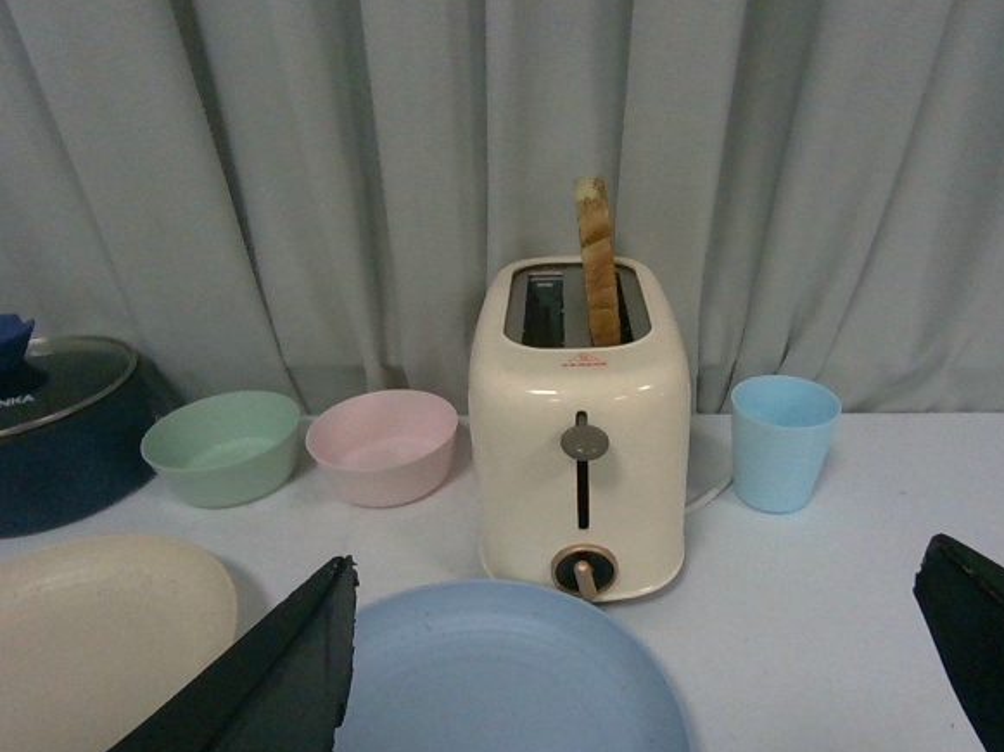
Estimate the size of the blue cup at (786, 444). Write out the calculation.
Physical span ~ 10.3 cm
Edges: (786, 376), (786, 512)
Apparent span = 512 - 376 = 136 px
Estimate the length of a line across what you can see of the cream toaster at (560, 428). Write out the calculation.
Physical span ~ 12.1 cm
Edges: (470, 428), (688, 428)
Apparent span = 688 - 470 = 218 px
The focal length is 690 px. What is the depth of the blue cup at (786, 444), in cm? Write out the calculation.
Distance from the camera = focal length * physical span / apparent span = 690 * 10.3 / 136 = 52.3 cm
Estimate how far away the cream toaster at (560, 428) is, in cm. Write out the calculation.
Distance from the camera = focal length * physical span / apparent span = 690 * 12.1 / 218 = 38.3 cm
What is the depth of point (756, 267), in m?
0.543
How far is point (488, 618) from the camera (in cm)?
41.1
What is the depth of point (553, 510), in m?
0.386
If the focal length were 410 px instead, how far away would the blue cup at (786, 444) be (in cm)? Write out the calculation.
Distance from the camera = focal length * physical span / apparent span = 410 * 10.3 / 136 = 31.1 cm
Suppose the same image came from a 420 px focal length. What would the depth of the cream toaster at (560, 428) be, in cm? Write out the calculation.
Distance from the camera = focal length * physical span / apparent span = 420 * 12.1 / 218 = 23.3 cm
